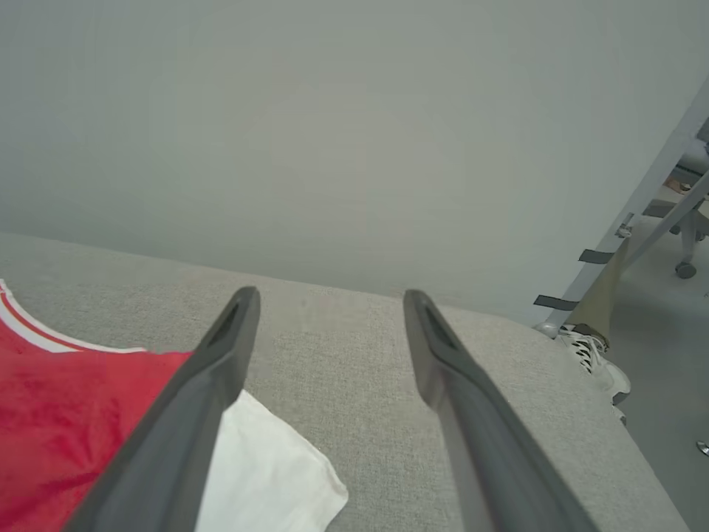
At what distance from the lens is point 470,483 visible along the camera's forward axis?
0.07 meters

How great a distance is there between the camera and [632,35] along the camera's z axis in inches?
15.72

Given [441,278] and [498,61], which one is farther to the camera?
[441,278]

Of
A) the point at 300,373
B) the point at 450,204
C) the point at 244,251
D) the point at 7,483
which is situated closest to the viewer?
the point at 7,483

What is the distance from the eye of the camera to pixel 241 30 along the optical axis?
40.8 centimetres

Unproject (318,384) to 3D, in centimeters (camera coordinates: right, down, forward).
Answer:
(-2.8, 9.1, 27.7)

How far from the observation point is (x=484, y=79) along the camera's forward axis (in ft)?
1.42

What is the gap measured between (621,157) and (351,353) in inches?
16.79

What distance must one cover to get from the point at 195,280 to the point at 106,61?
329 mm

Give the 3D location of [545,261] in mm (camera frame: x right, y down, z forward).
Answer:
(282, -7, 566)

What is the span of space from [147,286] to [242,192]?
23.6cm

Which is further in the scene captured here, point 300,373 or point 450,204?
point 450,204

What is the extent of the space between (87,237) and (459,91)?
62.5 centimetres

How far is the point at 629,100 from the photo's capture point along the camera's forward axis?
0.44m

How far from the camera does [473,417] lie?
0.238ft

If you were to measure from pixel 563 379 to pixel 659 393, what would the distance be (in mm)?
1018

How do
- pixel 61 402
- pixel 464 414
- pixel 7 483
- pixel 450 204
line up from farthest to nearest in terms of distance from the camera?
1. pixel 450 204
2. pixel 61 402
3. pixel 7 483
4. pixel 464 414

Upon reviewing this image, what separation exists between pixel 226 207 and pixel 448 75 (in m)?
0.35

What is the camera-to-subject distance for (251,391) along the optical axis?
25.7cm

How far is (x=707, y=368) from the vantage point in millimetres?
1229

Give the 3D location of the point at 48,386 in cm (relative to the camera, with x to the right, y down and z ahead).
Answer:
(-17.7, 7.0, 19.0)

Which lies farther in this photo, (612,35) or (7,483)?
(612,35)

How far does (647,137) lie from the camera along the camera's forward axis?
460 millimetres
